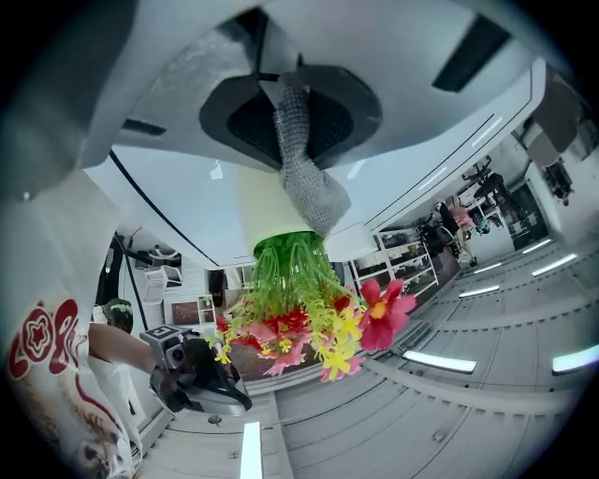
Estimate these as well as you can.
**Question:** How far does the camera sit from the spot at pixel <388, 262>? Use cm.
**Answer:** 299.8

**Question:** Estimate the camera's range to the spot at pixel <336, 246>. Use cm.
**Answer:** 38.7

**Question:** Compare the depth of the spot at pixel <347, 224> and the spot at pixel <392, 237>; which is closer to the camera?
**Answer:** spot at pixel <347, 224>

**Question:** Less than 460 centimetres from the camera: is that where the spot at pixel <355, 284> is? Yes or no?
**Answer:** yes

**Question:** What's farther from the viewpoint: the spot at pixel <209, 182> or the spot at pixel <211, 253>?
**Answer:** spot at pixel <211, 253>

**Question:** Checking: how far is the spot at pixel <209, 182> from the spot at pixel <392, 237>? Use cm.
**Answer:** 453.6

